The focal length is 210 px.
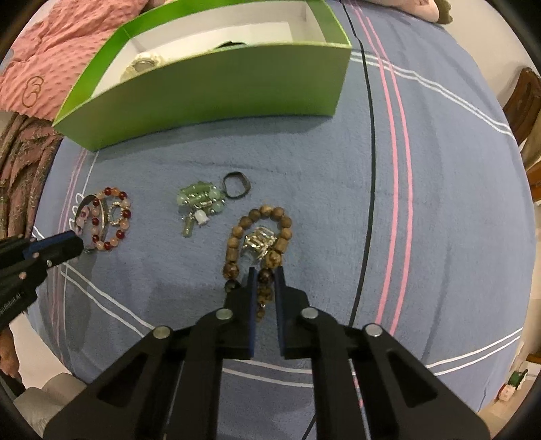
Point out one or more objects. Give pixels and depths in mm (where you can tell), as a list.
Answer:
- brown bead bracelet (237, 237)
- silver charm (259, 242): 137 mm
- black ring (237, 186)
- wooden chair (524, 91)
- blue striped bedspread (423, 203): 134 mm
- green bead charm (200, 200): 138 mm

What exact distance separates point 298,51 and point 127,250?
0.640 ft

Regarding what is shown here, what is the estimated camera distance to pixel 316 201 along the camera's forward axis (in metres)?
0.143

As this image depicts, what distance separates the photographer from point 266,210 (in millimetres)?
140

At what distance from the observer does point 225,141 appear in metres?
0.158

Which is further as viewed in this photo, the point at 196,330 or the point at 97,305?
the point at 97,305

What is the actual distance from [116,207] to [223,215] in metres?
0.111

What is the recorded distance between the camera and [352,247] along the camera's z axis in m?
0.134

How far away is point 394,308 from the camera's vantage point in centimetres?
12.2

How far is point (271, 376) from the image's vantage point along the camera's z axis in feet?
0.397

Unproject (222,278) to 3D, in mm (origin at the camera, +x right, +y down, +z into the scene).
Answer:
(-31, 40, 138)

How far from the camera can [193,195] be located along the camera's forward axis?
0.140 m

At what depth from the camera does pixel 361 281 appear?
129mm

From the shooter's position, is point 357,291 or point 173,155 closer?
point 357,291

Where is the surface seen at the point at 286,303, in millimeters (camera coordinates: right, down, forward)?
(9, 37, 90)

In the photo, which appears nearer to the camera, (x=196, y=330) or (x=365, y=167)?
(x=196, y=330)

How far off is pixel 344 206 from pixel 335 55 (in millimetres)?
103

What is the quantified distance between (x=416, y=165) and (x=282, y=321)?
0.163 meters
